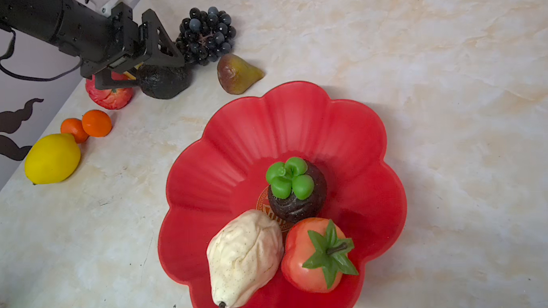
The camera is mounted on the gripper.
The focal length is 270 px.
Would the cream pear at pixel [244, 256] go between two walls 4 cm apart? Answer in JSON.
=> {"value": false}
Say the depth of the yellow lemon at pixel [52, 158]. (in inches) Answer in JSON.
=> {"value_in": 17.1}
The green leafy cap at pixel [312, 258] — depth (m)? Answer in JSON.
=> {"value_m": 0.209}
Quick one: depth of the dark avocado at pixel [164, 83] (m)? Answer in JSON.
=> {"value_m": 0.444}
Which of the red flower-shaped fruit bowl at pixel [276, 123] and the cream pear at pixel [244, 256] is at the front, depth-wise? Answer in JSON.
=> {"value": "cream pear"}
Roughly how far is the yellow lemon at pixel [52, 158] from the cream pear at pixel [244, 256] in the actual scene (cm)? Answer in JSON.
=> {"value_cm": 40.1}
